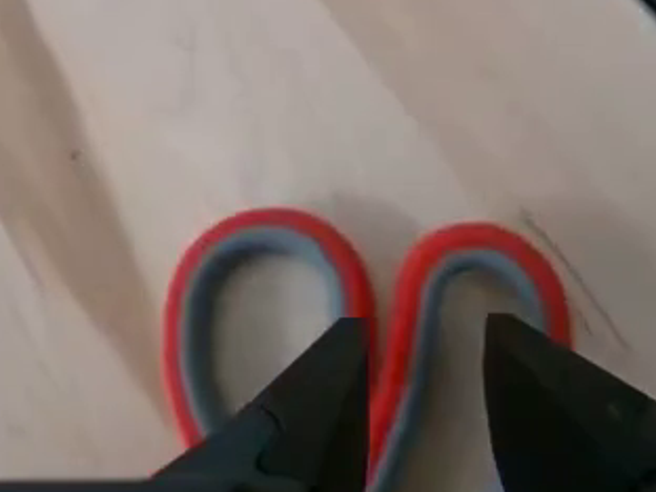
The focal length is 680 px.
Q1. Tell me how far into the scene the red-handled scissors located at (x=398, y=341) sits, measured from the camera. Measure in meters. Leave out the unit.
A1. 0.124

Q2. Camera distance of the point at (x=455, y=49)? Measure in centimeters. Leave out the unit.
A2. 14.1

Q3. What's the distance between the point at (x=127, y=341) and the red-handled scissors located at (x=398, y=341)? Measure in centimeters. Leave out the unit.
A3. 5.6

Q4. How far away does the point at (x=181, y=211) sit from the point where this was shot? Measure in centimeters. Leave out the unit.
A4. 14.4

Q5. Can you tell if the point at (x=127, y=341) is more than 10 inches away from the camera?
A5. No.

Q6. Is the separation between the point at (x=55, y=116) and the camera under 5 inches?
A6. No.

